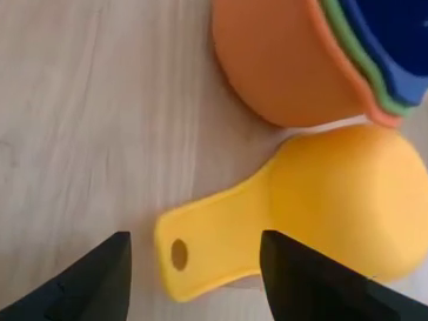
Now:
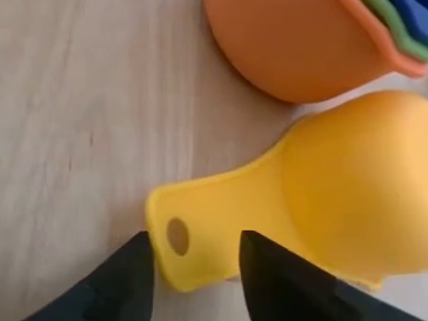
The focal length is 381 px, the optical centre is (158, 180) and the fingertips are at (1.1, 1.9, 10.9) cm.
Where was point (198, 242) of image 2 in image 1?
[195, 258]
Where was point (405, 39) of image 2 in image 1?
[384, 96]
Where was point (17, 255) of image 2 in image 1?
[44, 269]
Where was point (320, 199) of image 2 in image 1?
[299, 218]
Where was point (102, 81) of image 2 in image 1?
[118, 105]
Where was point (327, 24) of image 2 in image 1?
[320, 73]
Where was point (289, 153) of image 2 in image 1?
[277, 174]
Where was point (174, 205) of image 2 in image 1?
[177, 227]
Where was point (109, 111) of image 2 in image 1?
[123, 136]
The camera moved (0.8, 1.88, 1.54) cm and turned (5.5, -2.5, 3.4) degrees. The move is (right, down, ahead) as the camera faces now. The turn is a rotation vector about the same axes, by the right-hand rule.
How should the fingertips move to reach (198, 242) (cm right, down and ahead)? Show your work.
In image 1: (195, 258)
Lens distortion: small
Corrected for the turn = (195, 258) rotated by (-5.5, 2.5, -3.4) degrees = (219, 295)
Shift in y = 295 - 242 = 53 px
Pixels from centre = 295 - 180 = 115 px
Depth = (focal length * move down - pixels from centre * move ahead) / shift = (381 * 1.88 - 115 * 1.54) / 53 = (716.28 - 177.1) / 53 = 539.18 / 53 = 10.2 cm
Right of the camera = (x - centre x) * depth / focal length = (198 - 158) * 10.2 / 381 = 1.1 cm
Down from the camera = (y - centre y) * depth / focal length = (242 - 180) * 10.2 / 381 = 1.7 cm
From the fingertips = (right, down, depth) - fingertips = (1.1, 1.7, 10.2) - (1.1, 1.9, 10.9) = (0.0, -0.2, -0.7) cm
Would the fingertips close on that exact spot? yes
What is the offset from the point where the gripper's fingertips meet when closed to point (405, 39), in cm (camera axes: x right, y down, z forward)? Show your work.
In image 1: (384, 96)
Lens distortion: small
Corrected for the turn = (384, 96) rotated by (-5.5, 2.5, -3.4) degrees = (398, 118)
Shift in y = 118 - 39 = 79 px
Pixels from centre = 118 - 180 = -62 px
Depth = (focal length * move down - pixels from centre * move ahead) / shift = (381 * 1.88 - (-62) * 1.54) / 79 = (716.28 - (-95.48)) / 79 = 811.76 / 79 = 10.3 cm
Right of the camera ≈ 6.8 cm
Down from the camera ≈ -3.9 cm
From the fingertips = (right, down, depth) - fingertips = (6.8, -3.9, 10.3) - (1.1, 1.9, 10.9) = (5.7, -5.8, -0.6) cm
Would the fingertips close on that exact spot? no
